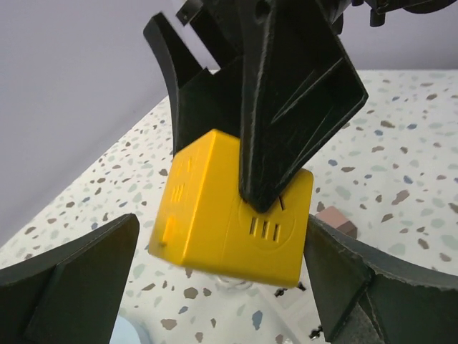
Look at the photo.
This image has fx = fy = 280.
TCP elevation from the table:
8.0 in.
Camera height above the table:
12.5 in.
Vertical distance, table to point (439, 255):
0.0 in.
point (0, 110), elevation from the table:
6.8 in.
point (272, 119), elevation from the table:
9.9 in.
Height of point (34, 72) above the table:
7.7 in.
